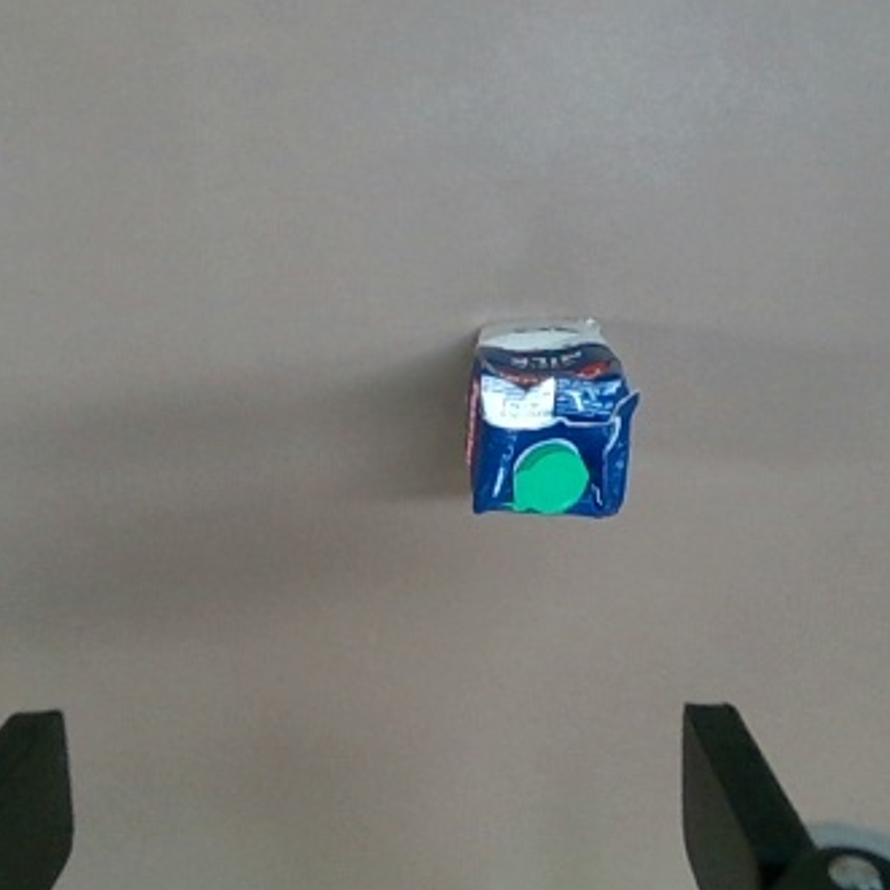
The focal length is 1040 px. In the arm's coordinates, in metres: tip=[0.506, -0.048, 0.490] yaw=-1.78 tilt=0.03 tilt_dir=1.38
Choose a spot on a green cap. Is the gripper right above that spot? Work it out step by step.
Green cap: at (549, 474)
Where the gripper would land: (445, 349)
Gap right in the picture ~ 0.050 m
Gap up in the picture ~ -0.032 m
Picture right, in the arm's axes = (cos(yaw), sin(yaw)) = (cos(-1.78), sin(-1.78)) = (-0.208, -0.978)
Picture up, in the arm's axes = (-sin(yaw), cos(yaw)) = (0.978, -0.208)
Move = gap right * picture right + gap up * picture up = 0.050 * (-0.208, -0.978) + (-0.032) * (0.978, -0.208) = (-0.042, -0.042) m
Goal = tip + move = (0.506, -0.048) + (-0.042, -0.042) = (0.464, -0.090) m
Length of the move = sqrt((-0.042)**2 + (-0.042)**2) = 0.059 m
Lined up (within 0.02 m)? 0.059 >= 0.02, so no
